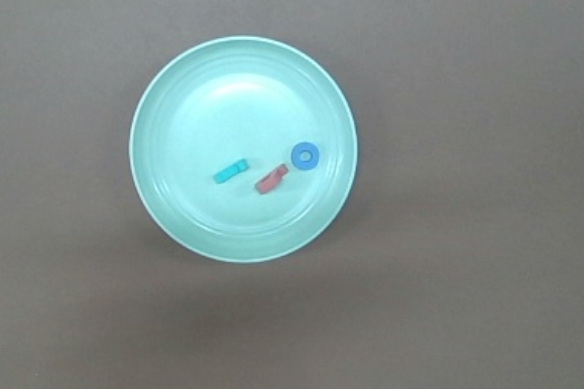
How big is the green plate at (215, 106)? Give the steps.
True size: about 19.7 cm
Edge pixels: (129, 150), (357, 150)
Size in pixels = 357 - 129 = 228 px
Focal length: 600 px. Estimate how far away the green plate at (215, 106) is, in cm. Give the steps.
Depth = focal length * true size / size in pixels = 600 * 19.7 / 228 = 51.8 cm
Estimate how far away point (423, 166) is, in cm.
54.3
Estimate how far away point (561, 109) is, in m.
0.534
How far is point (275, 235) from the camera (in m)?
0.538
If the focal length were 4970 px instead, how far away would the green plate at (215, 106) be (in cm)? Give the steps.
Depth = focal length * true size / size in pixels = 4970 * 19.7 / 228 = 429.4 cm
